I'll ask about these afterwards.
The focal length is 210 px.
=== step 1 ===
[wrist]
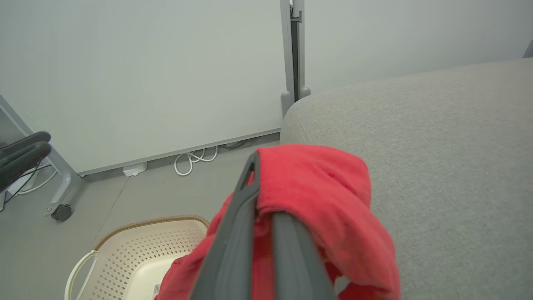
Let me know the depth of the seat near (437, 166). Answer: 248 mm.
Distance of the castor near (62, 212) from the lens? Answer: 735 mm.
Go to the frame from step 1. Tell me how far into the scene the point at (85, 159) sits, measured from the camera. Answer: 808 mm.
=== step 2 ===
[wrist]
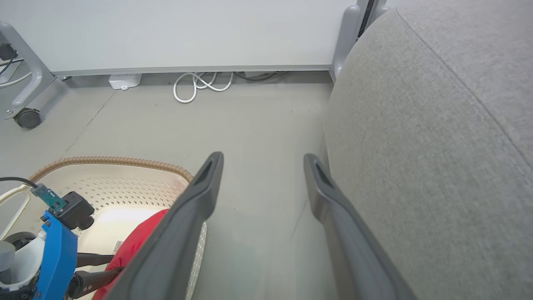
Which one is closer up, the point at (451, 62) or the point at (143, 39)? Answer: The point at (451, 62).
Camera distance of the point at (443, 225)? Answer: 121 mm.
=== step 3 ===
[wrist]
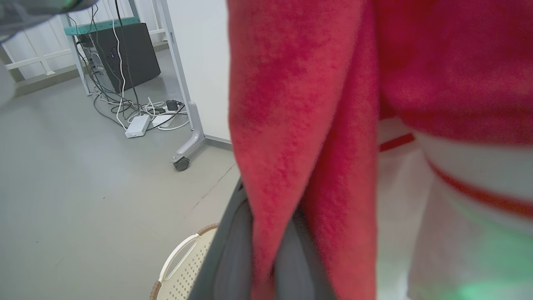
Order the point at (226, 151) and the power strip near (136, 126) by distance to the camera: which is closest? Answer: The point at (226, 151).
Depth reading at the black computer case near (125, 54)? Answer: 1583 mm.
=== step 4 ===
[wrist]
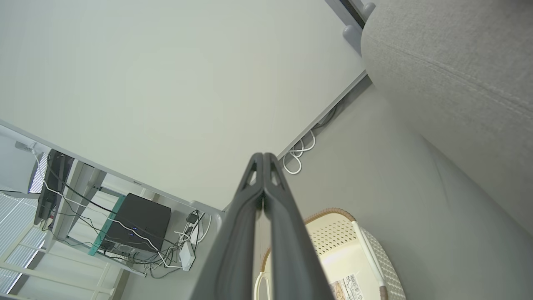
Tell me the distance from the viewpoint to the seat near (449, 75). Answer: 199 mm.
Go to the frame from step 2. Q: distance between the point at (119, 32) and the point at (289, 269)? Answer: 718 mm.
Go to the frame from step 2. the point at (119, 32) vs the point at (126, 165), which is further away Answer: The point at (119, 32).
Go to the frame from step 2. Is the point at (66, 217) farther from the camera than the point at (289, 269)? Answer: No.
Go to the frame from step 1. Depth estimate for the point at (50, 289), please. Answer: 543 mm.
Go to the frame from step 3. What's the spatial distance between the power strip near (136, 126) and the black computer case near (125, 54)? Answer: 839 mm.
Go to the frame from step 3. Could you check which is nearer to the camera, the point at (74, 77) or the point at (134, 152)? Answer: The point at (134, 152).
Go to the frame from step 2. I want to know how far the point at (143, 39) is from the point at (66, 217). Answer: 525 mm.
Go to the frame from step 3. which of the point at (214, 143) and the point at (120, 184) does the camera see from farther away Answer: The point at (214, 143).
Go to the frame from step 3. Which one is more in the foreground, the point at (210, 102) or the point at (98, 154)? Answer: The point at (210, 102).
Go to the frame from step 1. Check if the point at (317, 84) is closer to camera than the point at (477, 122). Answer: No.
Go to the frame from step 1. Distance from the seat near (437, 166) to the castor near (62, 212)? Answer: 1118 mm.
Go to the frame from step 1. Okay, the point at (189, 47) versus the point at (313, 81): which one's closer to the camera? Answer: The point at (189, 47).
